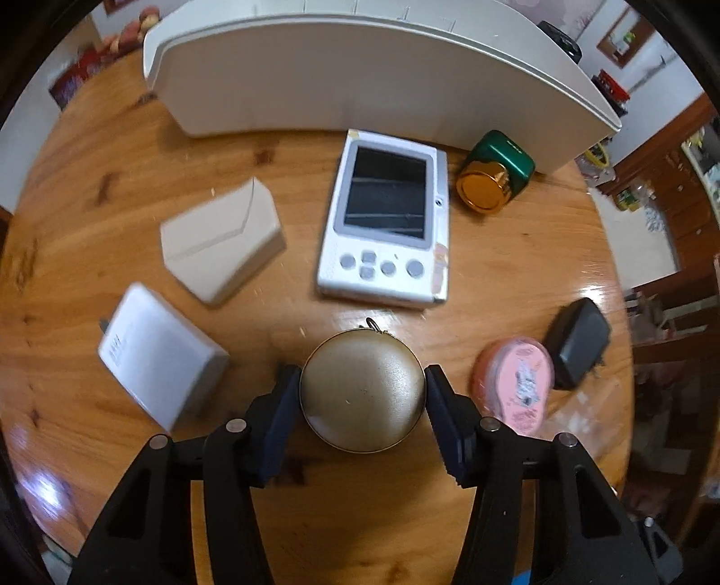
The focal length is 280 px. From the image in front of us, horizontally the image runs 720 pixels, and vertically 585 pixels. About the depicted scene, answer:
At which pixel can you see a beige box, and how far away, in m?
(221, 238), 0.115 m

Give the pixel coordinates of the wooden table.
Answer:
[112, 216]

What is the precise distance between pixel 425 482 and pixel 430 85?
218 mm

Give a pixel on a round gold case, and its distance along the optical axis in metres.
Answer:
(362, 391), 0.100 metres

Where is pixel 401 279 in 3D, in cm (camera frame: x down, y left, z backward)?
(-0.9, -1.8, -12.0)

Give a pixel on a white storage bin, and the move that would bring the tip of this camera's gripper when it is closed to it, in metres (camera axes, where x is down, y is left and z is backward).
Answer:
(360,76), offset (-0.156, 0.000, 0.018)

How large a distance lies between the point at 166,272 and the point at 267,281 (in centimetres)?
6.4

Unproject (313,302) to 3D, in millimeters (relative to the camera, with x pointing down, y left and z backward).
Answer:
(0, 24, -136)

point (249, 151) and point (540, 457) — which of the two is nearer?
point (540, 457)

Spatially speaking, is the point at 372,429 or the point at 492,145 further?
the point at 492,145

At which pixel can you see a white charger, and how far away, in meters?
(157, 355), 0.097 meters

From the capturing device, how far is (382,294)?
0.401ft

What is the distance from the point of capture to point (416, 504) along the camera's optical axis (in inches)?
4.74

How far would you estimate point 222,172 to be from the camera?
14.5 cm

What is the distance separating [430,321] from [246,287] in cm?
9.7

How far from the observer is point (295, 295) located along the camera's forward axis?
13.6 centimetres

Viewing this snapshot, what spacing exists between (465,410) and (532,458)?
0.094 feet

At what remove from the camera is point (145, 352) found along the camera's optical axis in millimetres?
96

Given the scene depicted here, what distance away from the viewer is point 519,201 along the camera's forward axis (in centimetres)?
16.8

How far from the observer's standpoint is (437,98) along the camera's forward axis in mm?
125

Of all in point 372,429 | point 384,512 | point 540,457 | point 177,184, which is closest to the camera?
point 540,457

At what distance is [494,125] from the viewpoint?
0.455 ft
